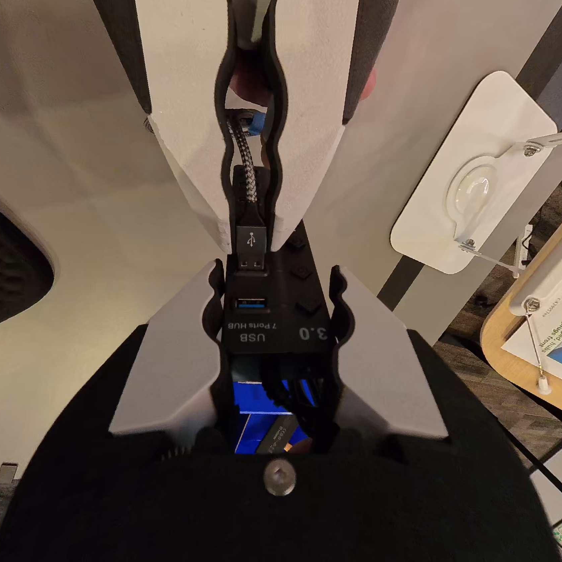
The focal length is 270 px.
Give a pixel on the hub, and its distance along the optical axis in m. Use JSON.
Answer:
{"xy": [270, 333], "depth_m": 0.104}

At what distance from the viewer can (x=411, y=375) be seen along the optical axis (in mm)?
74

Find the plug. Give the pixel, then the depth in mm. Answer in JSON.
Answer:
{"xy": [251, 240], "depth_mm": 118}

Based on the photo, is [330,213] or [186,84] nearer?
[186,84]

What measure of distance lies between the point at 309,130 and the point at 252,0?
5.1cm

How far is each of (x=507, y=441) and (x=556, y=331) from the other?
27.3cm

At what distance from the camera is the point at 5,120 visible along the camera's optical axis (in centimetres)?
23.6

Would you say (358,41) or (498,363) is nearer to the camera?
(358,41)

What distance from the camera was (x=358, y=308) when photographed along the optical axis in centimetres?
10.0

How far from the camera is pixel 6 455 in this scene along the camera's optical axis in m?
0.381

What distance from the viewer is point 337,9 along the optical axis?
0.087 m

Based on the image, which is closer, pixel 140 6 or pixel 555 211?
pixel 140 6

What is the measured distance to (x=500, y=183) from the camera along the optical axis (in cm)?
38.4

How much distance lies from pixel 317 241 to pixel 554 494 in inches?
188.73

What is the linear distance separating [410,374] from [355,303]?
34mm

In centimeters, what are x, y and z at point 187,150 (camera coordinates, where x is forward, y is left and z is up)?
(9.6, 3.3, 4.6)

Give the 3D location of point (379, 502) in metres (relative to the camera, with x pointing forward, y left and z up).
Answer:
(0.045, -0.017, -0.038)

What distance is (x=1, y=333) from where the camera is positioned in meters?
0.308

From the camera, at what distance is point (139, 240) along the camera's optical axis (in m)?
0.305
